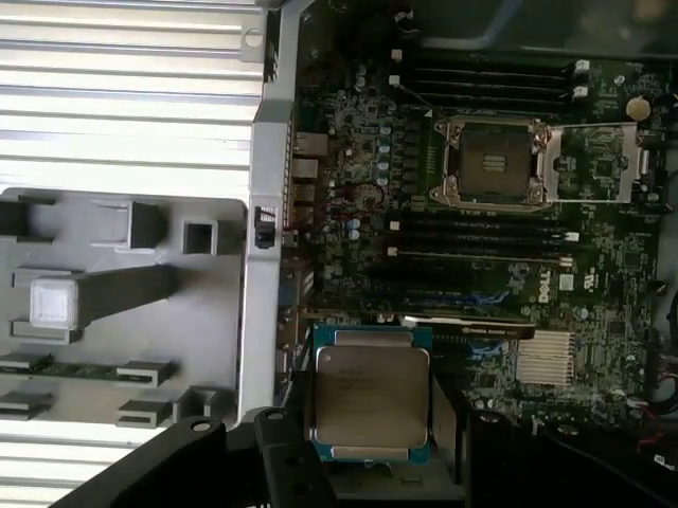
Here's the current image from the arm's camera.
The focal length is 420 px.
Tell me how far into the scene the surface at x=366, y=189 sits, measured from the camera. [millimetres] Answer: Maybe 348 mm.
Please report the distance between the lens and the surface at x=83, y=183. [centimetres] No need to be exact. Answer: The camera is 37 cm from the surface at x=83, y=183.
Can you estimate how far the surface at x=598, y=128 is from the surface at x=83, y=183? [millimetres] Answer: Around 449 mm, point to point.
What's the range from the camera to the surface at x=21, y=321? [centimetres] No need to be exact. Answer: 37 cm from the camera.
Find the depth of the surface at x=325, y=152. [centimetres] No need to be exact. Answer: Close to 32 cm.
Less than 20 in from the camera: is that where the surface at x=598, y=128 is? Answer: yes
